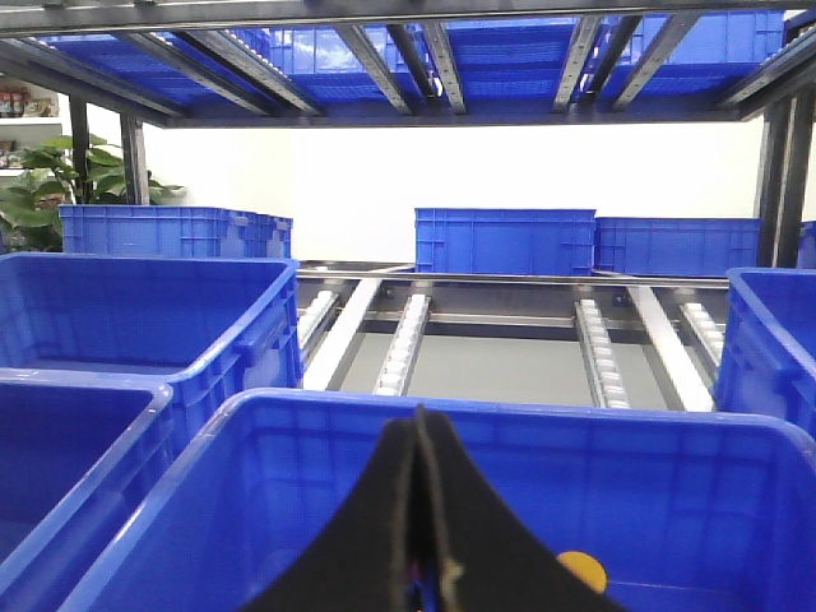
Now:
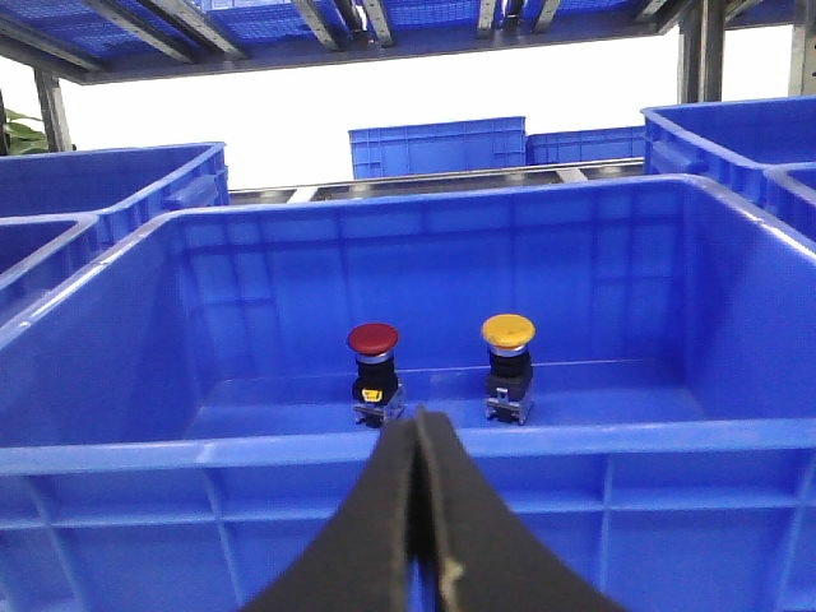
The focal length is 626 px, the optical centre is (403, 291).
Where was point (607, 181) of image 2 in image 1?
[695, 416]
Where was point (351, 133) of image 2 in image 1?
[417, 210]
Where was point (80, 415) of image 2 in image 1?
out of view
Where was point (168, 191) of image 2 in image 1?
[241, 336]
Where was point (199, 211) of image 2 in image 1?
[271, 392]
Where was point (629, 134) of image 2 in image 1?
[701, 226]
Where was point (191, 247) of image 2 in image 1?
[259, 427]
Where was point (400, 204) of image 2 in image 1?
[474, 414]
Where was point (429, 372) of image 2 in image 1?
hidden
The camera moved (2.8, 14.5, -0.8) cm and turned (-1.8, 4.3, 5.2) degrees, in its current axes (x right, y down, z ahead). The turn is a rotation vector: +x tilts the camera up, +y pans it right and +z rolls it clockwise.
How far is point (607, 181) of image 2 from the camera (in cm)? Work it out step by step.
In image 1: (695, 416)
Lens distortion: small
With the camera's turn undone = (695, 416) rotated by (1.8, -4.3, -5.2) degrees = (647, 368)
Disparity in y = 368 - 181 = 187 px
Pixels from centre = 368 - 291 = 77 px
Depth = (focal length * move down - pixels from centre * move ahead) / disparity = (626 * 14.5 - 77 * (-0.8)) / 187 = (9077 - (-61.6)) / 187 = 9138.6 / 187 = 48.9 cm
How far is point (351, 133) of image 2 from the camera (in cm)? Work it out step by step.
In image 1: (417, 210)
Lens distortion: small
With the camera's turn undone = (417, 210) rotated by (1.8, -4.3, -5.2) degrees = (362, 191)
Disparity in y = 191 - 133 = 58 px
Pixels from centre = 191 - 291 = -100 px
Depth = (focal length * move down - pixels from centre * move ahead) / disparity = (626 * 14.5 - (-100) * (-0.8)) / 58 = (9077 - 80) / 58 = 8997 / 58 = 155.1 cm
